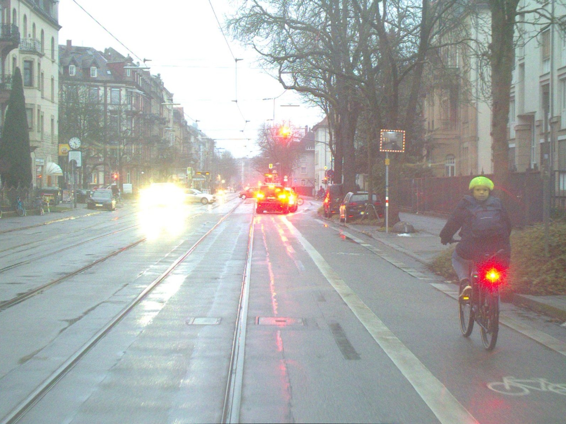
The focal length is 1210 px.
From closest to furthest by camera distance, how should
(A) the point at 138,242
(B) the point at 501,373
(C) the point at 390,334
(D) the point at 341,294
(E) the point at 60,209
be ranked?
(B) the point at 501,373 → (C) the point at 390,334 → (D) the point at 341,294 → (A) the point at 138,242 → (E) the point at 60,209

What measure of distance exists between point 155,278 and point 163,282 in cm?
38

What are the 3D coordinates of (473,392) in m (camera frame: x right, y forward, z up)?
(1.47, 9.36, -1.39)

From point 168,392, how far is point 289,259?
16.5 m

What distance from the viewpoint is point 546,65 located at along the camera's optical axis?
208ft

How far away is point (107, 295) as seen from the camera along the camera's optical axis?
1701 cm

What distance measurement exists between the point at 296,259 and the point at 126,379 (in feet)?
52.6

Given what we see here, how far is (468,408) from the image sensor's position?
8587 mm

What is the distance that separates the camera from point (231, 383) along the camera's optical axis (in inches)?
378

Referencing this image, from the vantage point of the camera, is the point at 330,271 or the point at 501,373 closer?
the point at 501,373

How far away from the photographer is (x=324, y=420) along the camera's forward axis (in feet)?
26.5

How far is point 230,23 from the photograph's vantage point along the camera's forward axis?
5817cm

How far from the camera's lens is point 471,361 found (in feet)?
36.8

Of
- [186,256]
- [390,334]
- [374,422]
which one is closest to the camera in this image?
[374,422]

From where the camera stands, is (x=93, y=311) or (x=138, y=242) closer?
(x=93, y=311)

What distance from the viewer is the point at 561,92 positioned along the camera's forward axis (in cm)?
6020

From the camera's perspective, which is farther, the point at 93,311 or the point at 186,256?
the point at 186,256

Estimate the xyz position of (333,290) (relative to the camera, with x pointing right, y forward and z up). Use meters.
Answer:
(0.77, 18.36, -1.18)

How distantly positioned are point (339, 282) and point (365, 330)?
6691 mm

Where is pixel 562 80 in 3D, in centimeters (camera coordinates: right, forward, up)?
(1380, 5991, 647)

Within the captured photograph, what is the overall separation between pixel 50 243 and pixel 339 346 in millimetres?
21707

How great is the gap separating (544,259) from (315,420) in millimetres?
11000

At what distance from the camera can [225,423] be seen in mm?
8010
